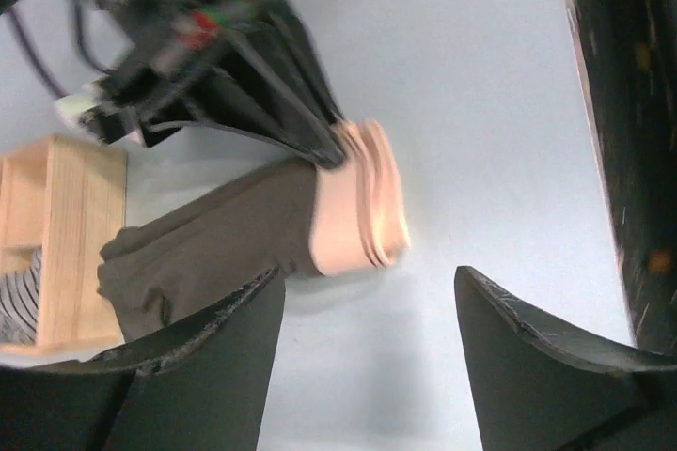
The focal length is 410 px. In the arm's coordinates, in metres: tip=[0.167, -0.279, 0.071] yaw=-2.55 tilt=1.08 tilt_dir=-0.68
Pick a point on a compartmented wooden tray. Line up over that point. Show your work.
Compartmented wooden tray: at (57, 221)
Going straight down, the gripper lands at: (434, 277)
Offset right in the image ≈ -0.264 m
Offset up in the image ≈ 0.043 m
Image right, in the arm's axes = (cos(yaw), sin(yaw)) = (cos(-2.55), sin(-2.55)) = (-0.830, -0.558)
Image up, in the arm's axes = (-sin(yaw), cos(yaw)) = (0.558, -0.830)
Move = offset right · image right + offset up · image up = -0.264 · (-0.830, -0.558) + 0.043 · (0.558, -0.830) = (0.243, 0.112) m
New position = tip + move = (0.167, -0.279) + (0.243, 0.112) = (0.410, -0.167) m
Distance to move = √(0.243² + 0.112²) = 0.268 m
Lined up before the move (within 0.02 m)? 0.268 ≥ 0.02, so no
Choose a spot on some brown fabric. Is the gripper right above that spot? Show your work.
Brown fabric: at (182, 260)
Going straight down, the gripper lands at: (434, 277)
Offset right in the image ≈ -0.166 m
Offset up in the image ≈ 0.013 m
Image right, in the arm's axes = (cos(yaw), sin(yaw)) = (cos(-2.55), sin(-2.55)) = (-0.830, -0.558)
Image up, in the arm's axes = (-sin(yaw), cos(yaw)) = (0.558, -0.830)
Move = offset right · image right + offset up · image up = -0.166 · (-0.830, -0.558) + 0.013 · (0.558, -0.830) = (0.145, 0.082) m
New position = tip + move = (0.167, -0.279) + (0.145, 0.082) = (0.312, -0.197) m
Distance to move = √(0.145² + 0.082²) = 0.167 m
Lined up (within 0.02 m)? 0.167 ≥ 0.02, so no
